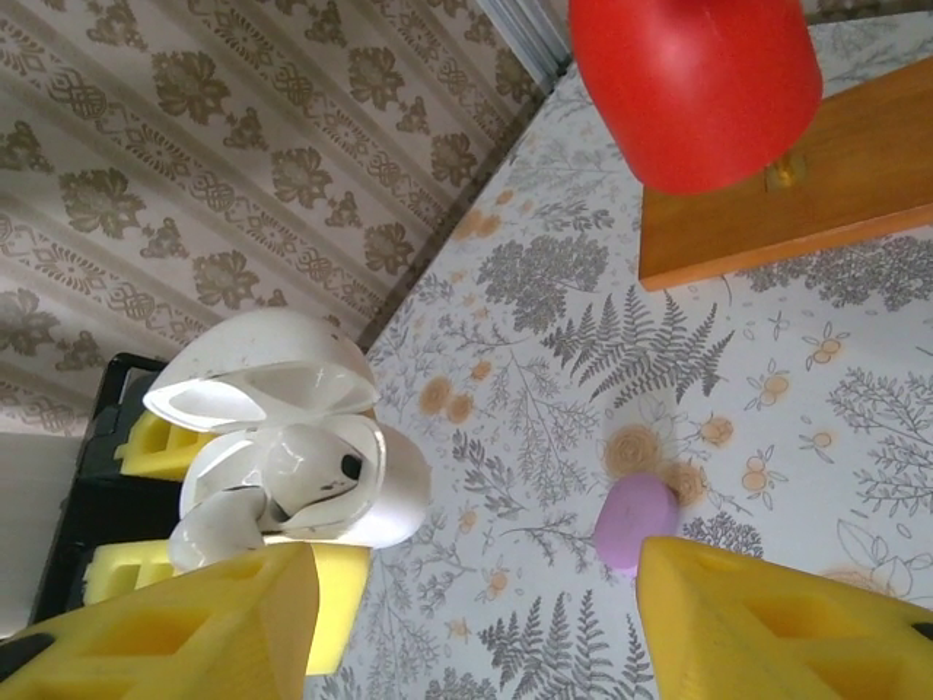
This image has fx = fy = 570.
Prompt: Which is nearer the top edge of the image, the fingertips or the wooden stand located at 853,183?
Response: the wooden stand located at 853,183

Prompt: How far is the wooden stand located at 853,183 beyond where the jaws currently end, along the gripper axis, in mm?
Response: roughly 296 mm

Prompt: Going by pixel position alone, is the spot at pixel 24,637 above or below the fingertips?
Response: below

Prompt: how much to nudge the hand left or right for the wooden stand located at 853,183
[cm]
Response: right: 24.3 cm

